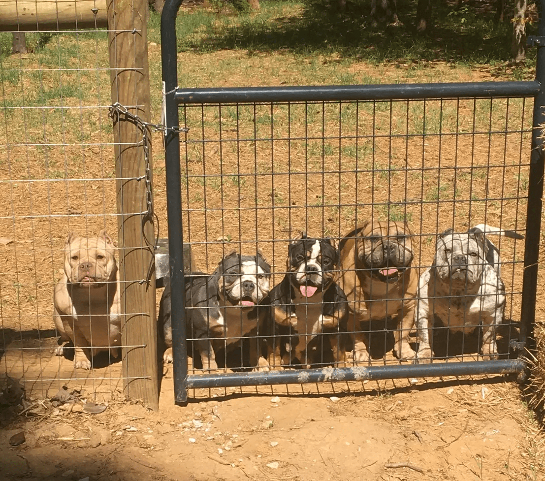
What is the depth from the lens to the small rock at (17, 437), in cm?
439.8
